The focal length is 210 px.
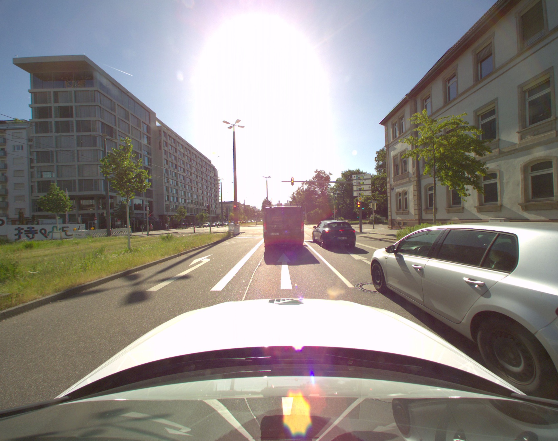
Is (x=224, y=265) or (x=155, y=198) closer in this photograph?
(x=224, y=265)

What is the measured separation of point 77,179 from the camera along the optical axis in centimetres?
4393

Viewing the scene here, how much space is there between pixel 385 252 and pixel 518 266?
2.27m

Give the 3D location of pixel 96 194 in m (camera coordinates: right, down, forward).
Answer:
(-39.20, -5.23, 43.93)

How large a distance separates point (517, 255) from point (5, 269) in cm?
1087

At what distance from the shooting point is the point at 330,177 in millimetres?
71231

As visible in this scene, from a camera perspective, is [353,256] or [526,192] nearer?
[353,256]

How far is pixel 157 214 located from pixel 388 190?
63739 millimetres

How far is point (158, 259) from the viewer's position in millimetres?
7883

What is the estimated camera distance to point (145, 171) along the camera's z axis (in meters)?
10.9

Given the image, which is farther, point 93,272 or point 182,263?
point 182,263

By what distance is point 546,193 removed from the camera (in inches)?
387

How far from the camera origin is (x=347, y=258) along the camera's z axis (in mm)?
7902

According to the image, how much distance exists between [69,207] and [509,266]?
30725 millimetres

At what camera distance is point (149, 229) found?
158 feet

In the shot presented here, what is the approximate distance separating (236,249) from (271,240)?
196 cm

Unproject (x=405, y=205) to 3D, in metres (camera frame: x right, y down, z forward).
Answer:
(12.25, -1.39, 20.84)

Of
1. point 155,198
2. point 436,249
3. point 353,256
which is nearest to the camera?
point 436,249

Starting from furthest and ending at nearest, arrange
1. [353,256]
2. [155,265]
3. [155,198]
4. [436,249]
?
[155,198], [353,256], [155,265], [436,249]

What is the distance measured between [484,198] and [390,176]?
423 inches

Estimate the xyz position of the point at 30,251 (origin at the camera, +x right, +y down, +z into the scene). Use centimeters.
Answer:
(-1561, 194, 1293)

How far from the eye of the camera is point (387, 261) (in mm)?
3953

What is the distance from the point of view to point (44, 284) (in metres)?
4.50
